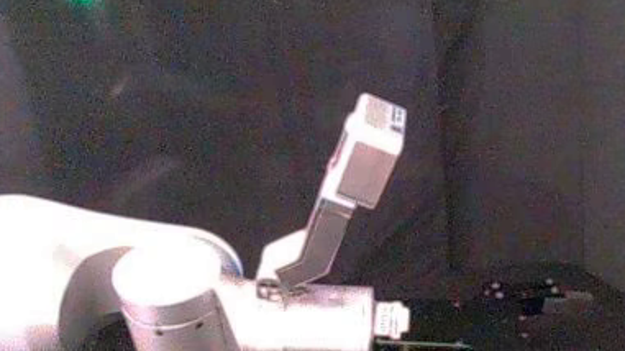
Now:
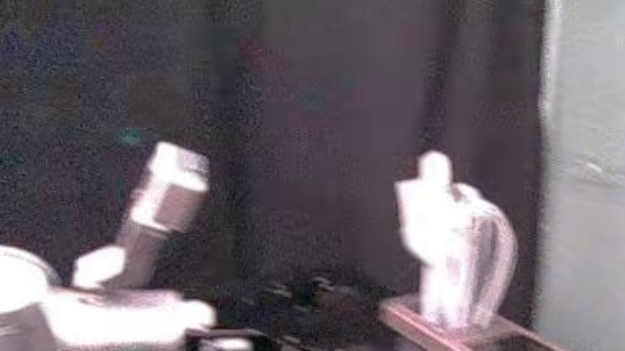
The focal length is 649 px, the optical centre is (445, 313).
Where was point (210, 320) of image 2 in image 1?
[408, 327]
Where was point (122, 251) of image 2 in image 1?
[305, 235]
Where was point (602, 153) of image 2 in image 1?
out of view
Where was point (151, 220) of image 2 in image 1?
[337, 194]
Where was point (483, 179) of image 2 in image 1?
out of view
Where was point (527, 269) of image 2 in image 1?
out of view
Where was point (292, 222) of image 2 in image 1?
[512, 211]
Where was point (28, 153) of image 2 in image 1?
[248, 135]
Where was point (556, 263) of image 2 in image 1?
out of view
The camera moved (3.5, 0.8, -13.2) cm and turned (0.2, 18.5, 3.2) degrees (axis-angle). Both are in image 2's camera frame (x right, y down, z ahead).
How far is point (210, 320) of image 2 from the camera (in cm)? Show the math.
Same point in image 1: (408, 327)
Lens distortion: small
Without the rotation = (408, 327) rotated by (-0.2, -18.5, -3.2) degrees = (187, 339)
Disparity in x = 187 - 210 = -23 px
Pixels from centre = 187 - 445 = -258 px
Depth = (focal length * move right - pixels from centre * move ahead) / disparity = (649 * 3.5 - (-258) * (-13.2)) / (-23) = (2271.5 - 3405.6) / (-23) = -1134.1 / (-23) = 49.3 cm
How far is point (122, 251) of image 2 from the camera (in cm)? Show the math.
Same point in image 1: (305, 235)
Lens distortion: small
Without the rotation = (305, 235) rotated by (-0.2, -18.5, -3.2) degrees = (55, 242)
Disparity in x = 55 - 122 = -67 px
Pixels from centre = 55 - 445 = -390 px
Depth = (focal length * move right - pixels from centre * move ahead) / disparity = (649 * 3.5 - (-390) * (-13.2)) / (-67) = (2271.5 - 5148) / (-67) = -2876.5 / (-67) = 42.9 cm
